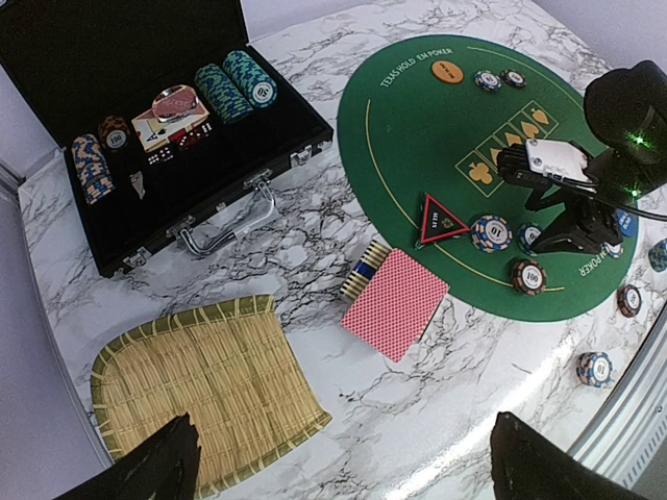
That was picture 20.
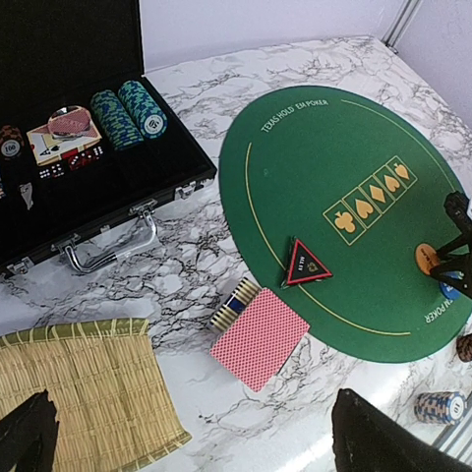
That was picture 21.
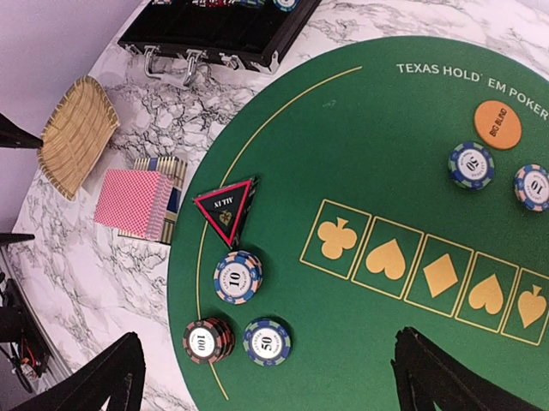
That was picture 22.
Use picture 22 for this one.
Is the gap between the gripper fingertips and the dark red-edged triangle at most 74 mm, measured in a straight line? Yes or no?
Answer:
no
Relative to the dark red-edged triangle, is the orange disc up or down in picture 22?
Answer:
up
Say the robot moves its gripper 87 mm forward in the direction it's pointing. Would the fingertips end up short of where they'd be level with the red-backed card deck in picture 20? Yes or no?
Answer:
yes
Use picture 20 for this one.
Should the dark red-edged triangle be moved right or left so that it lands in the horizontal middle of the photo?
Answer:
left
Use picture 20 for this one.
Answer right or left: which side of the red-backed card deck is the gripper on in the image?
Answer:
left
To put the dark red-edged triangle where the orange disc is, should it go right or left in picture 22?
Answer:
right
